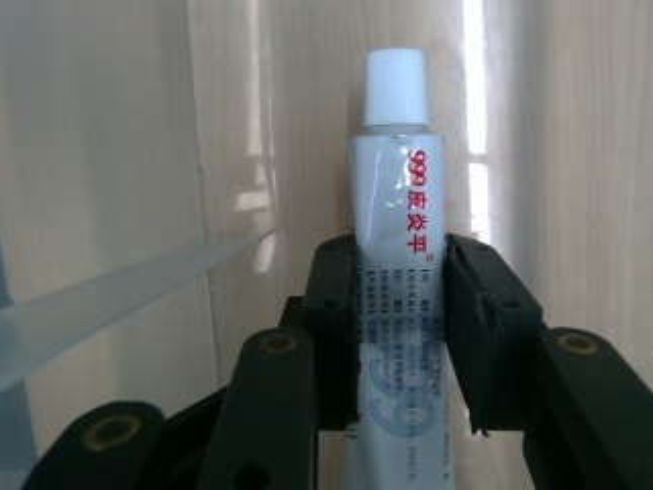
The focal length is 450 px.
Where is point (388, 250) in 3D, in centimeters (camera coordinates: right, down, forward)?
(1.3, 0.1, 8.9)

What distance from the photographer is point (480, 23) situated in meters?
0.12

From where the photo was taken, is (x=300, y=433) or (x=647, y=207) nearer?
(x=300, y=433)

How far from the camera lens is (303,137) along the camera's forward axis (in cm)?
12.4

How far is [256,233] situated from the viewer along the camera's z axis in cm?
13.0

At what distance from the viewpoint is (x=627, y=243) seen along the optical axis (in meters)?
0.12

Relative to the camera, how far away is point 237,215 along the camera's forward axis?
0.13 meters

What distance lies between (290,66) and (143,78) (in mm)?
41

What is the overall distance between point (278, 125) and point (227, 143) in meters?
0.01

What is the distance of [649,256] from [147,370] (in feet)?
0.50

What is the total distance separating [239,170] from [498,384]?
0.09 m

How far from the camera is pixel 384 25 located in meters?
0.12

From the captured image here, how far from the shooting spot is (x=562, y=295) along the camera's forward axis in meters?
0.12

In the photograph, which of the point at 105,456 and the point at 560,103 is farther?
the point at 560,103

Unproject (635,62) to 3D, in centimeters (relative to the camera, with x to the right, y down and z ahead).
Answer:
(8.4, -5.0, 11.2)

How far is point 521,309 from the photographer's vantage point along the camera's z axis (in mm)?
69

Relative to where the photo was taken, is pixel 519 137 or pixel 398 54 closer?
pixel 398 54
